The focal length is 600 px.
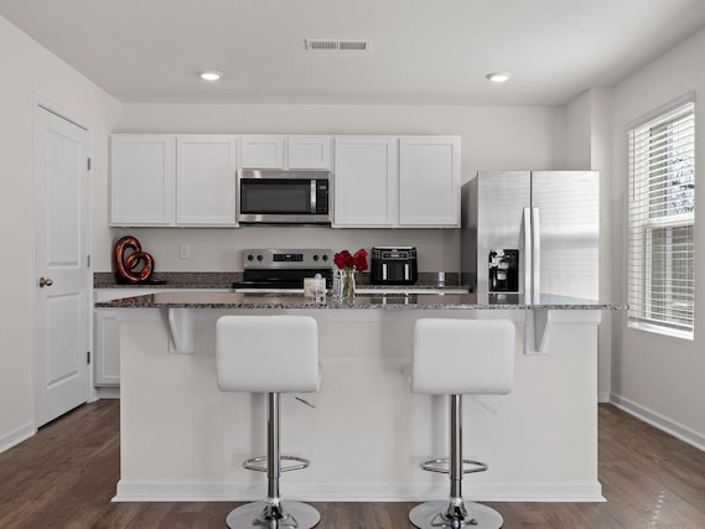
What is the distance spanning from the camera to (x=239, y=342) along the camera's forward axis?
2.28 metres

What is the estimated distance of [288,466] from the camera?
106 inches

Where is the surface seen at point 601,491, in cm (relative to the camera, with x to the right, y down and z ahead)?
(115, 104, 275)

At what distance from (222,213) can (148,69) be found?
123 cm

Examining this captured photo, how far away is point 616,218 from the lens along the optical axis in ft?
15.0

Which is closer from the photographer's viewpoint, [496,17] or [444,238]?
[496,17]

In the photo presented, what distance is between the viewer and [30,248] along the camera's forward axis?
373 centimetres

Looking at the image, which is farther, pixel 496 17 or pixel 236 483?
pixel 496 17

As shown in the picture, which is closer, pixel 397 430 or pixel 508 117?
pixel 397 430

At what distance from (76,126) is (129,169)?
2.07ft

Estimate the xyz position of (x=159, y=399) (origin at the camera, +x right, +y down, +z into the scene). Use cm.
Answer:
(-87, 61, 272)

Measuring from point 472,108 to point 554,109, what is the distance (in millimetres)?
730

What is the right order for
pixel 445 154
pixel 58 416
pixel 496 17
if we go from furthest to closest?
pixel 445 154 > pixel 58 416 > pixel 496 17

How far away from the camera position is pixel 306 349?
7.45 feet

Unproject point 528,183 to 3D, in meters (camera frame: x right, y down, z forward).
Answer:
(1.30, -0.59, 4.41)

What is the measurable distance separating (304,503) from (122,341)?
1085 mm

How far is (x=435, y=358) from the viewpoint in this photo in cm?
227

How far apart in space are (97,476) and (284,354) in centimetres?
145

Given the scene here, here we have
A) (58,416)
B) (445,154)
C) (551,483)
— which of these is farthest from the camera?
(445,154)

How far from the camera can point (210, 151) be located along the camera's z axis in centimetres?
498

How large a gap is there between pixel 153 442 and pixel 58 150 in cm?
236

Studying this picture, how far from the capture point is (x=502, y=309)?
2433mm

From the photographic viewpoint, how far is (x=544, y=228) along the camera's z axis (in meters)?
4.42
